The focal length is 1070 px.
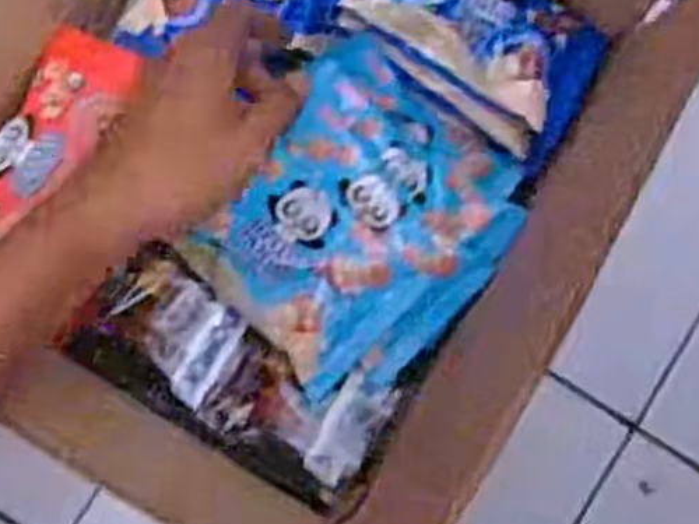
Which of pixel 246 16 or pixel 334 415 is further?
pixel 334 415

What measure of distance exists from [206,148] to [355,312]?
172 mm

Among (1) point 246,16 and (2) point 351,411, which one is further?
(2) point 351,411

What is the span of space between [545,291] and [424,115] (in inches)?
5.32

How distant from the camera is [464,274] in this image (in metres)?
0.61

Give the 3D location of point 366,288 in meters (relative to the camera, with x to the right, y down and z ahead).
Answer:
(0.009, 0.015, 0.592)

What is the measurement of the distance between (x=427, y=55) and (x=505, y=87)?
0.05 m

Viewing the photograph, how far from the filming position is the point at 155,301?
0.60 metres

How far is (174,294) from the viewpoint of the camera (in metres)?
0.60

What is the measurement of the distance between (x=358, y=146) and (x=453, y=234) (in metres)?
0.07

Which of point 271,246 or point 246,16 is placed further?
point 271,246

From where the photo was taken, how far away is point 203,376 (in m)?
0.60

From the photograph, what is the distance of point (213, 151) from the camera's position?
1.477ft

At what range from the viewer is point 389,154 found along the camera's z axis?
61.7cm

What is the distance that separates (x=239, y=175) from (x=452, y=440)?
7.97 inches

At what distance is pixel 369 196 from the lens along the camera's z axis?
1.975 feet

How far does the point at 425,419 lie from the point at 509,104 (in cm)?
18.1

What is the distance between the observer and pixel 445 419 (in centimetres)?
58.4

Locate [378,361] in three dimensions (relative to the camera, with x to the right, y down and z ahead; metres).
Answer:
(0.016, 0.056, 0.609)

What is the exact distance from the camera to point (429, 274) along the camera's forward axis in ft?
1.95

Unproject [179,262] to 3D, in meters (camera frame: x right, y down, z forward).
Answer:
(-0.098, 0.000, 0.610)
